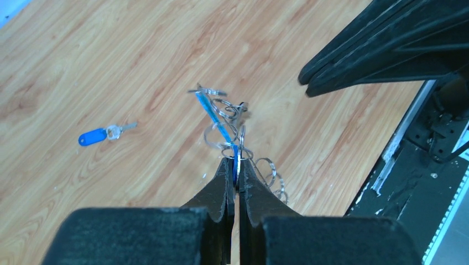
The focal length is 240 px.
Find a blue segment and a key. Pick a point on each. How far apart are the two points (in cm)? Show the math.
Blue segment: pixel (97, 135), depth: about 40.0 cm
Key: pixel (114, 130), depth: about 40.3 cm
Offset in the image plane: about 3.0 cm
Depth offset = 40.3 - 40.0 = 0.3 cm
Straight-line distance = sqrt(offset in the image plane^2 + depth offset^2) = sqrt(3.0^2 + 0.3^2) = 3.0 cm
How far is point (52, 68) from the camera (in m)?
0.436
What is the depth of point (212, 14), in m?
0.457
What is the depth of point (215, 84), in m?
0.422
